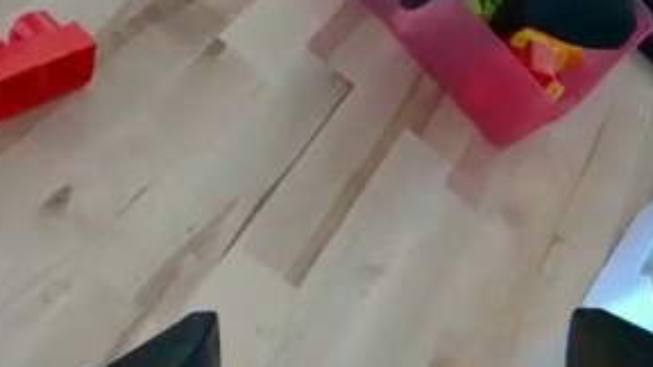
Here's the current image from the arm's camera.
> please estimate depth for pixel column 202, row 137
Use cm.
Maybe 42.7 cm.
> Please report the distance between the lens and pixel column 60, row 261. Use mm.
I'd estimate 356 mm.
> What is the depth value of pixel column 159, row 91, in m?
I'd say 0.430 m.
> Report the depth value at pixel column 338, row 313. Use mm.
Roughly 412 mm from the viewpoint.
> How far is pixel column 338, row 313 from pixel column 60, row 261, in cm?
That's roughly 15.1 cm.
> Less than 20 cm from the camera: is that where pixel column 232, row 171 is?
No.
